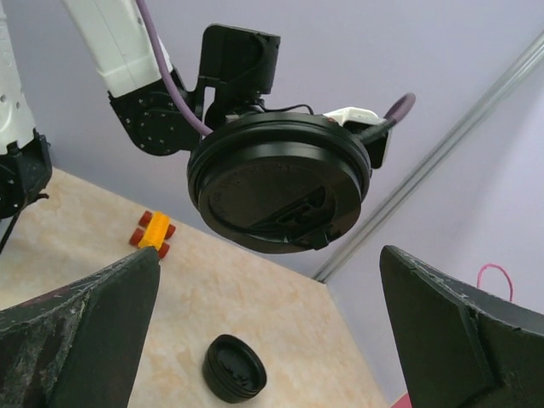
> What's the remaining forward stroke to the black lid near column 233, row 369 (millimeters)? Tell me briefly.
Approximately 71 mm.
